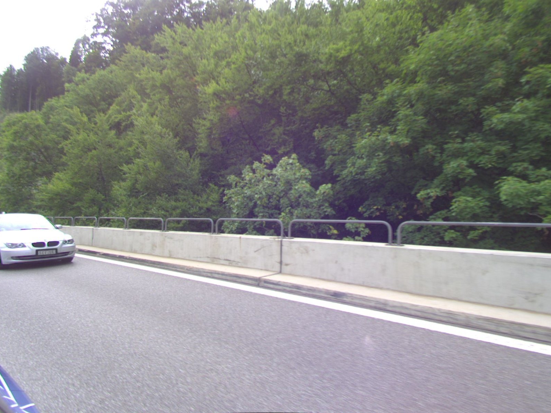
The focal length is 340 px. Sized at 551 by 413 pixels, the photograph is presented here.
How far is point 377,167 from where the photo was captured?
8299 mm

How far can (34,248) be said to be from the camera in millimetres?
10455

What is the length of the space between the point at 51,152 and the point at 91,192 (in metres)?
18.5

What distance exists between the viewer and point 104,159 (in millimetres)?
24236

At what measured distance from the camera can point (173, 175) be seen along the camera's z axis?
14.5m

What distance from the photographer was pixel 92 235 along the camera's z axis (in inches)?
520

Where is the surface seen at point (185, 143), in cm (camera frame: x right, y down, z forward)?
(-489, -332, 1865)

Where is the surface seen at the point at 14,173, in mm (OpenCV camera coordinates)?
(-27765, -3363, 36208)

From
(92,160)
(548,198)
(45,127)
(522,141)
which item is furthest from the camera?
(45,127)

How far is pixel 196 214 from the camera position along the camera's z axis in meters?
13.6

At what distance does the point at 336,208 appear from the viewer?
464 inches

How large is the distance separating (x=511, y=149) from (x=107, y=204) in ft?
77.6

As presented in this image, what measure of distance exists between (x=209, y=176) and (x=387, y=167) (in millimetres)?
11005

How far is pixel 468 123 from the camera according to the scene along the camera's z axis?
9.57 m

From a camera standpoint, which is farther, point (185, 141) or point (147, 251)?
point (185, 141)

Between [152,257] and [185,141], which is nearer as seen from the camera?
[152,257]

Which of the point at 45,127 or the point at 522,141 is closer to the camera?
the point at 522,141

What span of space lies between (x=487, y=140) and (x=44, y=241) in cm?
1273

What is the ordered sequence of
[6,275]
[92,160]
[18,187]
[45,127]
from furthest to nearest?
[18,187] > [45,127] > [92,160] > [6,275]

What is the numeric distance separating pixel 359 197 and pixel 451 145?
4116mm

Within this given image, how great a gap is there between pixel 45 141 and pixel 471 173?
132 feet

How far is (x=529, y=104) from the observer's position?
6855 millimetres

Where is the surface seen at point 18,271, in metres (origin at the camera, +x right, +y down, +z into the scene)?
(-6.55, 1.62, 8.70)
